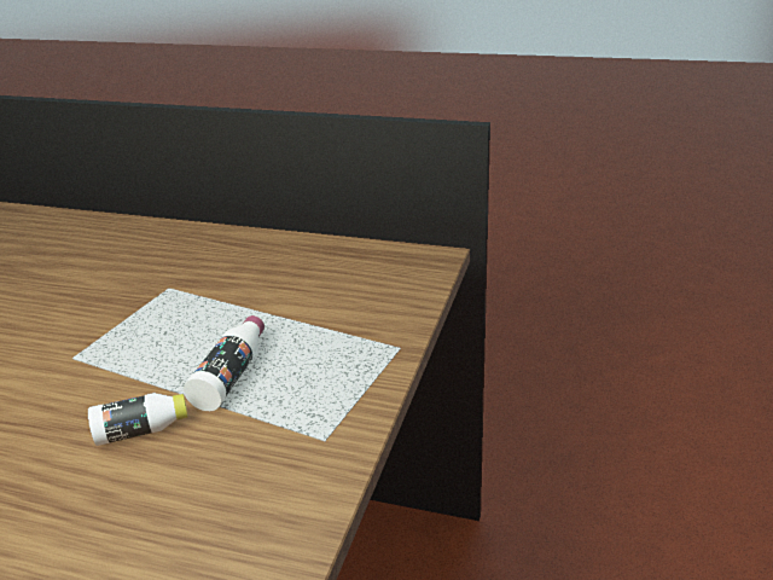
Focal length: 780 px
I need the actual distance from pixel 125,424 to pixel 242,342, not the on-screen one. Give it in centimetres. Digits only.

18.5

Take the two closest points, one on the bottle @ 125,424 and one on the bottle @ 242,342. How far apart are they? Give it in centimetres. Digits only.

0.7

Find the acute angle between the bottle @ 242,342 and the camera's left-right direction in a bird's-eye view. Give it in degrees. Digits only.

74

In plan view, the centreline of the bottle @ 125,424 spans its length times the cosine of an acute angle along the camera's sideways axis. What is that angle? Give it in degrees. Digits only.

18

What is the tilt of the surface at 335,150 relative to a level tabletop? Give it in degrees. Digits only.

90

